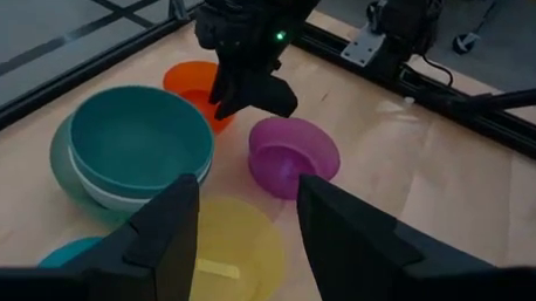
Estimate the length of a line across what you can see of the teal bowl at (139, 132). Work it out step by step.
Physical size ≈ 14.4 cm
Edge pixels: (77, 167), (198, 111)
Size in the image = √((198 - 77)² + (167 - 111)²) = 133 px
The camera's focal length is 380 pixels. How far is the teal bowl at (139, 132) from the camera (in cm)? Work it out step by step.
Depth = focal length × physical size / size in the image = 380 × 14.4 / 133 = 41.1 cm
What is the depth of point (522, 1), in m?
3.492
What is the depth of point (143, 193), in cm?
34.8
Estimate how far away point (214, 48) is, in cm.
41.3
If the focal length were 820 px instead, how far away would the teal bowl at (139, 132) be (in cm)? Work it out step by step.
Depth = focal length × physical size / size in the image = 820 × 14.4 / 133 = 88.8 cm
